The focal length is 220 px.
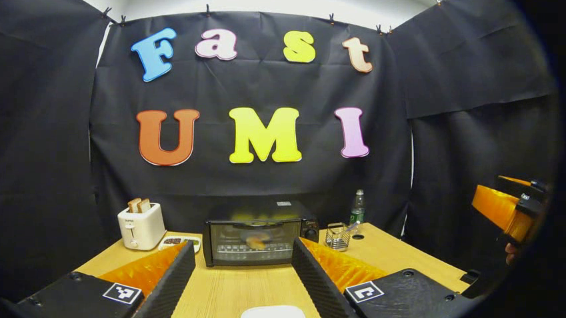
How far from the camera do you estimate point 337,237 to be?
66.6cm

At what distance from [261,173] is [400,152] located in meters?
0.765

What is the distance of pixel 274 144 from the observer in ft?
3.179

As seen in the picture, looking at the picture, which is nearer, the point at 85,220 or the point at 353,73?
the point at 85,220

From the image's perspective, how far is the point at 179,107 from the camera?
0.869 m

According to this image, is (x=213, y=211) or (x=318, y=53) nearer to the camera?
(x=213, y=211)

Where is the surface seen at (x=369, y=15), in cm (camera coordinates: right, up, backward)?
(68.7, 112.9, -109.3)

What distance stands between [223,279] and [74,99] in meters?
0.975

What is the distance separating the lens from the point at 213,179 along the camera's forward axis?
0.889 meters

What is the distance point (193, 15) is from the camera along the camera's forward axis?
2.836 feet

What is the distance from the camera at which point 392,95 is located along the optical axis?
105.1cm

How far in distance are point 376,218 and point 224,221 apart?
2.837 ft

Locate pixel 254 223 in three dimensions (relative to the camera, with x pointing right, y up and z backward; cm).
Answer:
(-7.1, -19.4, -54.1)

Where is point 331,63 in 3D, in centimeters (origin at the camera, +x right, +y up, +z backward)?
(27.5, 55.7, -99.8)

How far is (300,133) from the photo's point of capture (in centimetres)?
99.4

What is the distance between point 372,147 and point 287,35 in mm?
813

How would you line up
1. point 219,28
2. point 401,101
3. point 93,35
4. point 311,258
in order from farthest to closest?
point 401,101, point 219,28, point 93,35, point 311,258

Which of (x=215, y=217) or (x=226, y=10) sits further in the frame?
(x=226, y=10)

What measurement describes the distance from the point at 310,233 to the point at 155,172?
0.710 metres

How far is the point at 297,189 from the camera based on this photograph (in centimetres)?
96.0

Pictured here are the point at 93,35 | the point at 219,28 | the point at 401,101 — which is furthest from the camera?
the point at 401,101

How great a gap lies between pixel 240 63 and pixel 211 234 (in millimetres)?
879

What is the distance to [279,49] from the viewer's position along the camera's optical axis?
38.57 inches
